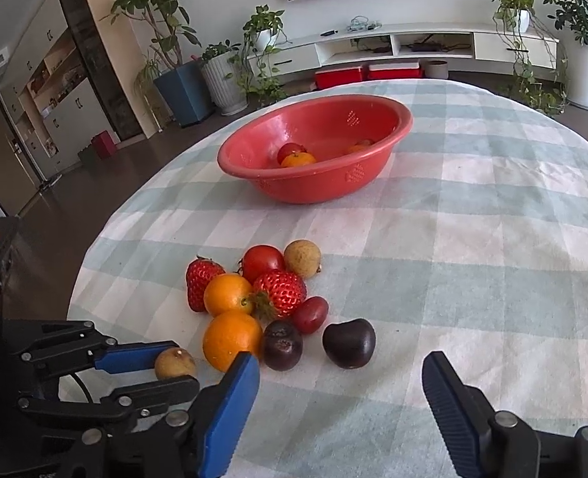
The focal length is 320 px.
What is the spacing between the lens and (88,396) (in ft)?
0.627

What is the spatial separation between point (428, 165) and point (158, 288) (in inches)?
11.46

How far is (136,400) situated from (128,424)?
16 millimetres

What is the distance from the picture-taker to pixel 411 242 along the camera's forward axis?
0.743ft

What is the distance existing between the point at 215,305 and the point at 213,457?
0.490 feet

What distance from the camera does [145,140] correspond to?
9.506 feet

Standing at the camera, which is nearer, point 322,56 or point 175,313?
point 175,313

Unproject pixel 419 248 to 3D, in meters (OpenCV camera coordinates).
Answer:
(0.092, 0.006, 0.221)

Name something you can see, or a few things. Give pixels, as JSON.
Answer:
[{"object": "perforated red plastic colander", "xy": [317, 153]}]

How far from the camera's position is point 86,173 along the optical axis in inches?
121.28

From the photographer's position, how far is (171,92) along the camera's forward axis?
231.8 cm

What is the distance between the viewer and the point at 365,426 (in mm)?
140

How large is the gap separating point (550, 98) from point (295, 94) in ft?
5.442

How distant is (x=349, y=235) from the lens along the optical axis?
0.253 meters

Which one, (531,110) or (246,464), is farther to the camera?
(531,110)

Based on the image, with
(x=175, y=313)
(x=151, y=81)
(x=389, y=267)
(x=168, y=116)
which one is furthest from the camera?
(x=168, y=116)

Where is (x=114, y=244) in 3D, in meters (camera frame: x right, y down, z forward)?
(-0.245, 0.000, 0.380)

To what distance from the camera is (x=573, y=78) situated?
1132 millimetres
